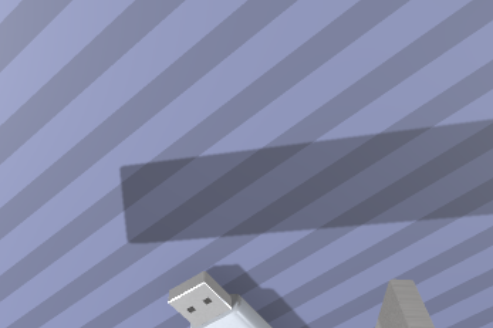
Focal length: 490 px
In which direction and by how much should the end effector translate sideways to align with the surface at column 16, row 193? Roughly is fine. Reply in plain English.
I'd say 4 centimeters to the left.
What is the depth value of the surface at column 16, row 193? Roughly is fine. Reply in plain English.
Estimated at 12 centimeters.
